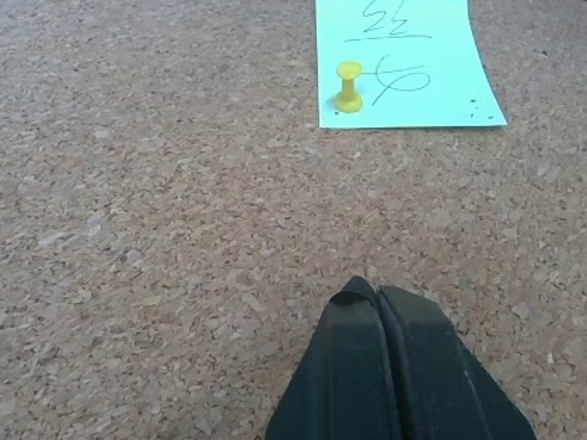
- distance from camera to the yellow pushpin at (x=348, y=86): 15 centimeters.
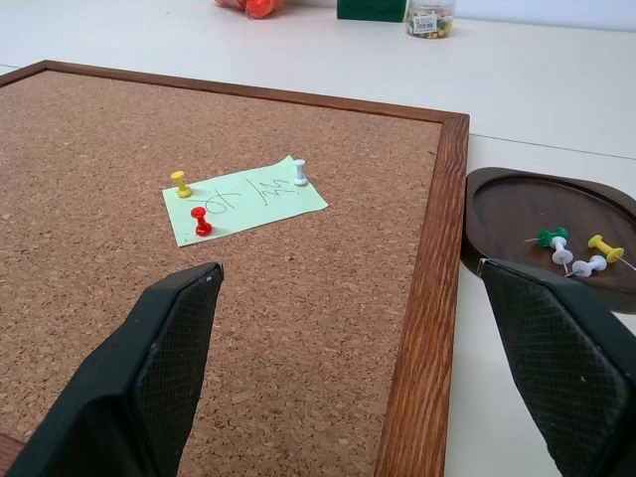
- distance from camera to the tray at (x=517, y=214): 19 centimeters.
